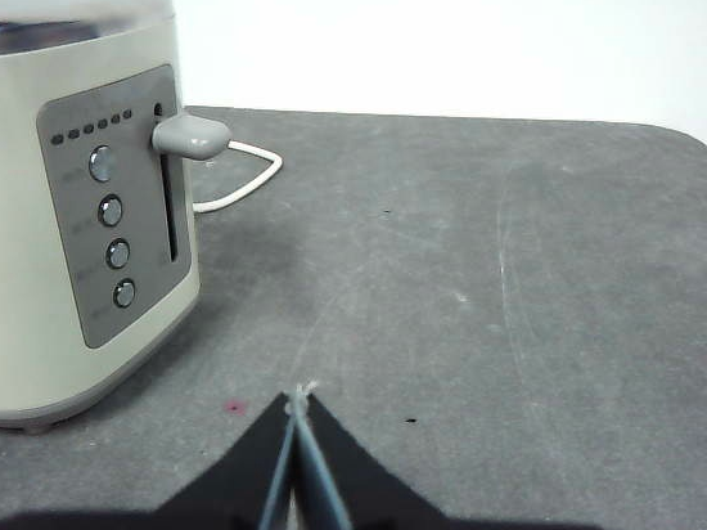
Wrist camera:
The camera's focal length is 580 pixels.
- Should the hand be moved left or right to match up with the toaster located at (43, 264)?
[A] left
[B] right
- A
- The button located at (103, 161) closer than 7 centimeters to the fingertips?
[A] No
[B] Yes
- A
- Along the approach direction, how far must the gripper still advance to reach the toaster located at (43, 264)?
[A] 10 centimeters
[B] 5 centimeters
- A
